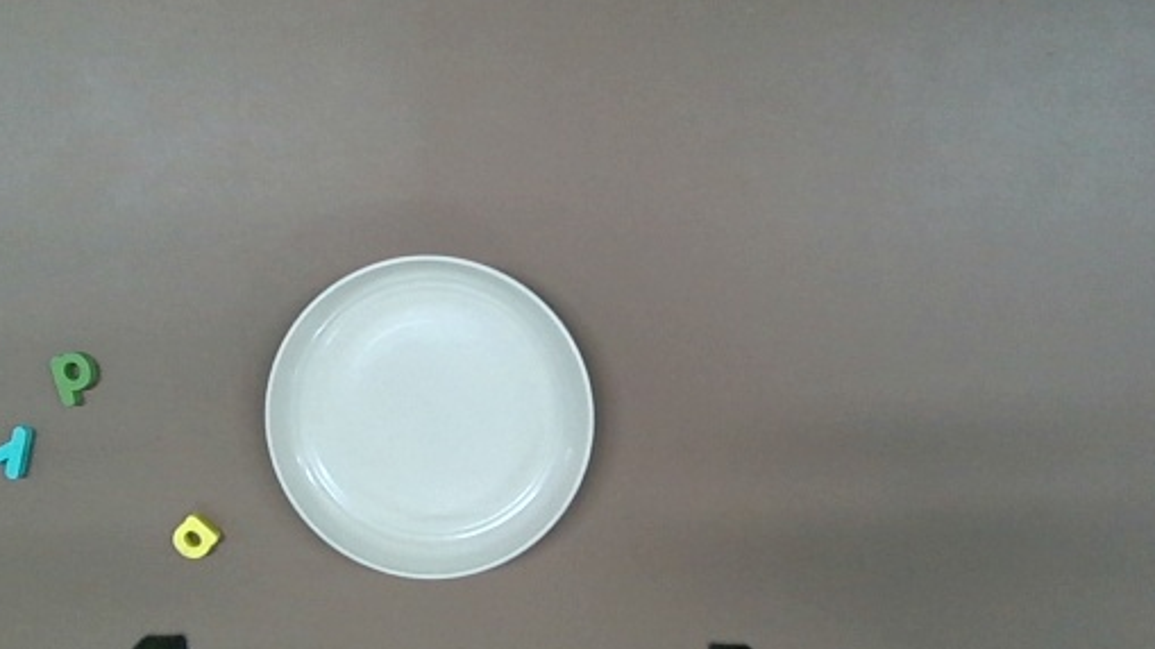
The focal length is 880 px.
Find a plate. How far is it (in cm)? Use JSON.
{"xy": [430, 400], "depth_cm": 54.8}
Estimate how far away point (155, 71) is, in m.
0.538
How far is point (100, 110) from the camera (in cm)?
54.2
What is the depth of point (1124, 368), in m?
0.536
